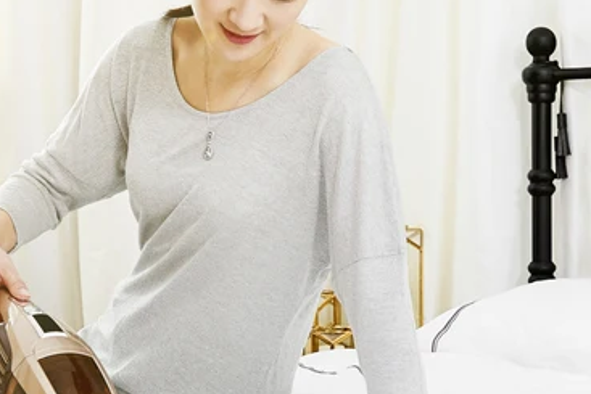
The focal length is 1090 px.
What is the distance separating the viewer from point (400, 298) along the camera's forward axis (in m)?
1.16

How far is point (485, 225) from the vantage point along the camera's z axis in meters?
2.35

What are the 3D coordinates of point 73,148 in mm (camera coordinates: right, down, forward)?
(-272, -60, 1420)

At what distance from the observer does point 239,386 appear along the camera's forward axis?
4.27 feet

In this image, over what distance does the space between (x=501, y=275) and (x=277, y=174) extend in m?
1.21

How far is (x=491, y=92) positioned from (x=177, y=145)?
1204 millimetres

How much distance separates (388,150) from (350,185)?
0.21ft

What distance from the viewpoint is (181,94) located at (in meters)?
1.34

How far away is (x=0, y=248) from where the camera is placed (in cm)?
129

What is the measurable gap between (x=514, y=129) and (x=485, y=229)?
0.75 ft

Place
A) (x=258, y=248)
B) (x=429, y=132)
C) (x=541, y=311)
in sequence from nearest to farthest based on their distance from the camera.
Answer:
(x=258, y=248) < (x=541, y=311) < (x=429, y=132)

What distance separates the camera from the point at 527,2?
2339 millimetres

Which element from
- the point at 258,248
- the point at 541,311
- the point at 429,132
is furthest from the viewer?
the point at 429,132

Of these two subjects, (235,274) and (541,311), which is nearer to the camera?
(235,274)

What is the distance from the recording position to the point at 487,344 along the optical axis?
1782 millimetres

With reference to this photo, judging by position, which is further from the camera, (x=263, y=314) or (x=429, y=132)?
(x=429, y=132)

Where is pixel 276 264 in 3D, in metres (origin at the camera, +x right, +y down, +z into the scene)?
(-0.02, 0.08, 1.26)

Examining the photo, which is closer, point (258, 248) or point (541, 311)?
point (258, 248)

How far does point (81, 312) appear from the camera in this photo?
2.38 meters

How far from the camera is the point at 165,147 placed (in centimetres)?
131

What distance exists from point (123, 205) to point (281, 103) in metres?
1.15

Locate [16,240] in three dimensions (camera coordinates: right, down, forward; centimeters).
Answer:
(-32, 5, 136)

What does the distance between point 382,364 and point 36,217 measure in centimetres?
49
